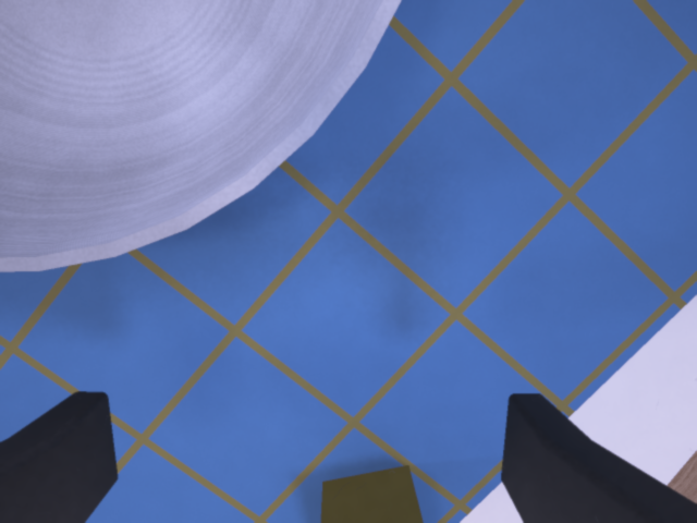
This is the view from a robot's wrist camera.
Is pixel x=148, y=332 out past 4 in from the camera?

yes

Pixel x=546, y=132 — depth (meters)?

0.135

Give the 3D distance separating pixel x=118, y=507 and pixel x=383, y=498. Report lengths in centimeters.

10.1

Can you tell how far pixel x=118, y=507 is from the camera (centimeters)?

15.8

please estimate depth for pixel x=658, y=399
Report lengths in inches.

6.1

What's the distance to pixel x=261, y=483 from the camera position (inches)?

6.2

